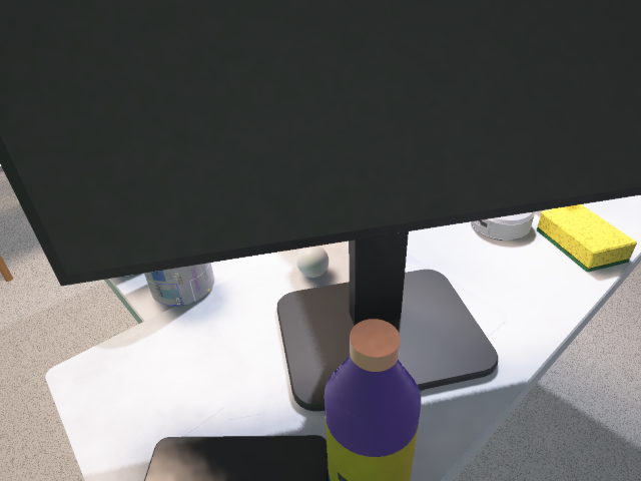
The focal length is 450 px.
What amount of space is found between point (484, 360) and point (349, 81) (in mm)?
313

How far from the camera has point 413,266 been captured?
61.6 cm

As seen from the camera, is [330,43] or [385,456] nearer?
[385,456]

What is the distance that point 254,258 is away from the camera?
64.6cm

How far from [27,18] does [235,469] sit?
0.368 m

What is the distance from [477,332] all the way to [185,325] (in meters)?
0.337

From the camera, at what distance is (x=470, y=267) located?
61.1cm

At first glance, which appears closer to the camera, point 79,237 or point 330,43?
point 330,43

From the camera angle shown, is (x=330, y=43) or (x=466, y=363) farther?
(x=466, y=363)

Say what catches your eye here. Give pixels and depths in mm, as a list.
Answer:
- sponge (586, 237): 597 mm
- bottle (372, 409): 276 mm
- monitor (314, 144): 368 mm
- ball (312, 262): 578 mm

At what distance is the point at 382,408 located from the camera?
0.276m

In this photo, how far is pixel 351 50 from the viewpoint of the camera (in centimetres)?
33.1

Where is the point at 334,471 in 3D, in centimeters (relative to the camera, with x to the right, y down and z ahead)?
(1.0, 16.7, 33.0)

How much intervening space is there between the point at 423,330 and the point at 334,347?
0.336 feet

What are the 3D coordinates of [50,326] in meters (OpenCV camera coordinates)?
(-0.959, 0.304, 1.616)

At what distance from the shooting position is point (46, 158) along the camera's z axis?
33.0 cm

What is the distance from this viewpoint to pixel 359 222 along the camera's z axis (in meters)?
0.421

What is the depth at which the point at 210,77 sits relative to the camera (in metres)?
0.322
